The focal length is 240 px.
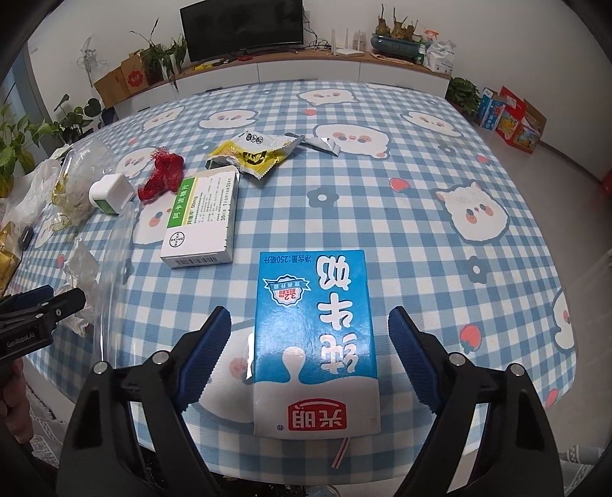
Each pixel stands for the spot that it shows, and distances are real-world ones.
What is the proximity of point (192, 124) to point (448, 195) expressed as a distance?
40.0 centimetres

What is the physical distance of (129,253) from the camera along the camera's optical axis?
19.1cm

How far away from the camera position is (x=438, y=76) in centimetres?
96.6

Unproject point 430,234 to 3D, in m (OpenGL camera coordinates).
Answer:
(0.109, 0.013, -0.199)

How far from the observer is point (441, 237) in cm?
19.8

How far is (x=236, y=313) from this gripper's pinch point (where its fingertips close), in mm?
68

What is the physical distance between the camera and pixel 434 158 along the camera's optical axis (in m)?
0.26

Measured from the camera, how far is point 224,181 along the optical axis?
20.5 centimetres

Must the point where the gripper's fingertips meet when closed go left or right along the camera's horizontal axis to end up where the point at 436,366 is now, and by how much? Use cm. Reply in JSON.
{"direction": "right", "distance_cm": 4.2}

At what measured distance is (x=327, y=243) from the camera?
0.639 feet

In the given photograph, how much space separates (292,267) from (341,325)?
43mm

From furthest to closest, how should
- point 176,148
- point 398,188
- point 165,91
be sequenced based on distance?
point 165,91 > point 176,148 > point 398,188

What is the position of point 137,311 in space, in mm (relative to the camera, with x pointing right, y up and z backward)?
(-153, -55, -160)

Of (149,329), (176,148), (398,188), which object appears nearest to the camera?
(149,329)

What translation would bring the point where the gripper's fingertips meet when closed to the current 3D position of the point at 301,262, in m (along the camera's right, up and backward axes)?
(-0.007, 0.029, -0.008)

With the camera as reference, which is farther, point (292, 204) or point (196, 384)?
point (292, 204)

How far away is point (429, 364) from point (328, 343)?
5.7 cm

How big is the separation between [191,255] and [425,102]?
491mm

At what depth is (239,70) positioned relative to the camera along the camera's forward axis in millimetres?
999

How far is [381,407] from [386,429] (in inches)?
0.71

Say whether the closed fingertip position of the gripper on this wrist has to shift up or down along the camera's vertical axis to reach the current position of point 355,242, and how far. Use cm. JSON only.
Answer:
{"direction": "up", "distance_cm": 4.2}

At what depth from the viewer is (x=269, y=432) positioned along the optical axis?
8.9 centimetres

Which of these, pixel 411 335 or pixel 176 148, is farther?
pixel 176 148

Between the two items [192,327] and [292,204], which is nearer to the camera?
[192,327]

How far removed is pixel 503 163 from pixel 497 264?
1.49 meters

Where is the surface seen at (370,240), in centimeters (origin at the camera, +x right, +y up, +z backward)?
(4.9, 0.7, -19.6)

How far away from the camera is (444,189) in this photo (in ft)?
0.76
